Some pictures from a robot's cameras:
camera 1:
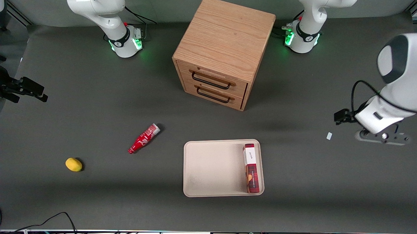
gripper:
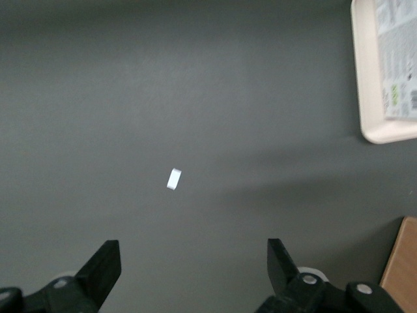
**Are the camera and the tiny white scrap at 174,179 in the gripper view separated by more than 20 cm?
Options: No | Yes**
Yes

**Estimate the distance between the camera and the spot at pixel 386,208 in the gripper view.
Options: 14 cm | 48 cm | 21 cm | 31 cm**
48 cm

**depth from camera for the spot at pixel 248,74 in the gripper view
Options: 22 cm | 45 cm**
45 cm

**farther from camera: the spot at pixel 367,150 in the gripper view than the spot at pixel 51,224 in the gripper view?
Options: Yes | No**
No

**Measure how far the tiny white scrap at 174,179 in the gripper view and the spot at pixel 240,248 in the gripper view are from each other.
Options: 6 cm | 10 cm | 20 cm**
20 cm

